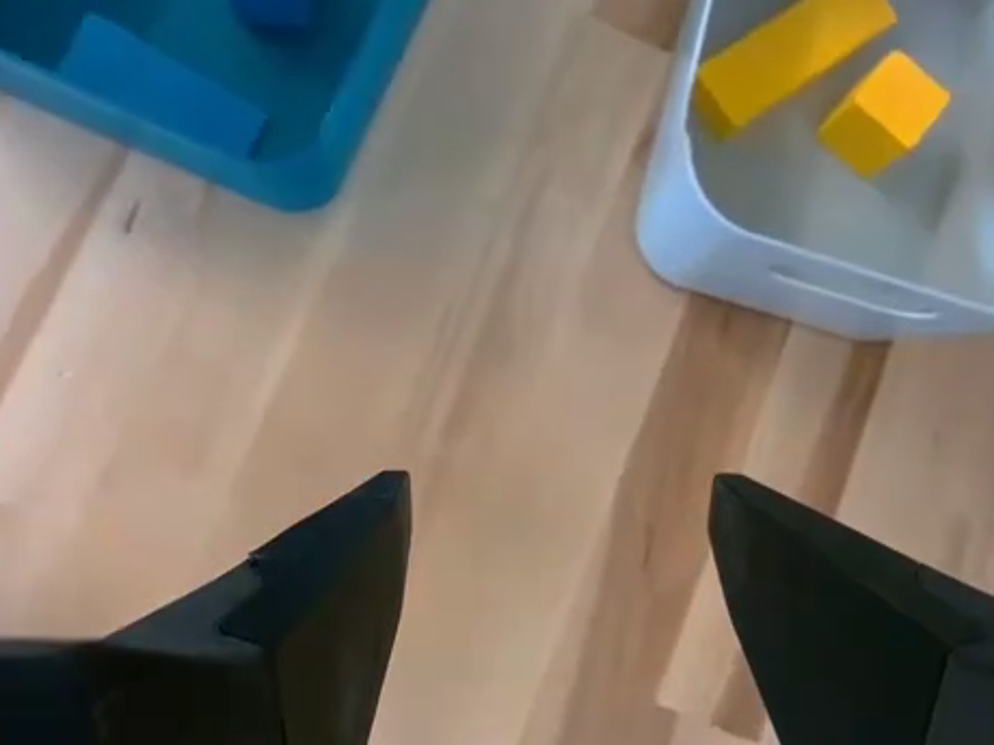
In this picture, how far from the camera is the blue block at pixel (x=113, y=65), in cm? Leave out the unit.
Answer:
24.4
Jaw opening for the blue block at pixel (x=113, y=65), in cm? Leave out the unit.
Answer:
2.3
What depth does the camera see the yellow block at pixel (x=882, y=119) at, in cm? Leave out the unit.
Answer:
26.8
How far off is the blue bin at pixel (x=281, y=89) from whoever took this picture, in cm? Leave out the unit.
Answer:
27.3
